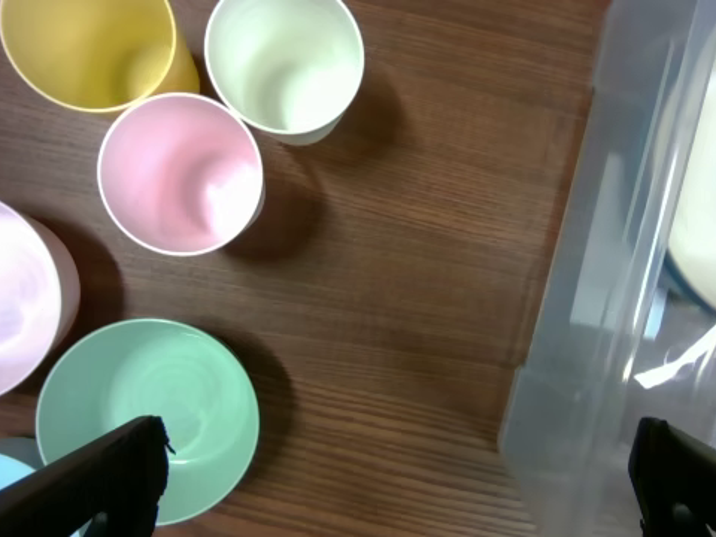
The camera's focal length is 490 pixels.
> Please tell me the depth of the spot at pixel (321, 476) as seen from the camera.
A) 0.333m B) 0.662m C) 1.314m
A) 0.333m
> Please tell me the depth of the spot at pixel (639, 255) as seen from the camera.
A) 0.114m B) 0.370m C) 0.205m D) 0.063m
C) 0.205m
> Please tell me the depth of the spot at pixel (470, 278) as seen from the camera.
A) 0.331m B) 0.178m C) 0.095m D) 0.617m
A) 0.331m
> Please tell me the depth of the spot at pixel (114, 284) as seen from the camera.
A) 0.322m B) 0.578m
A) 0.322m
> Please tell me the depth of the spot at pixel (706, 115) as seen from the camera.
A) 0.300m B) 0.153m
A) 0.300m
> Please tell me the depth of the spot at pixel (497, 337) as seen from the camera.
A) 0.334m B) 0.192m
A) 0.334m
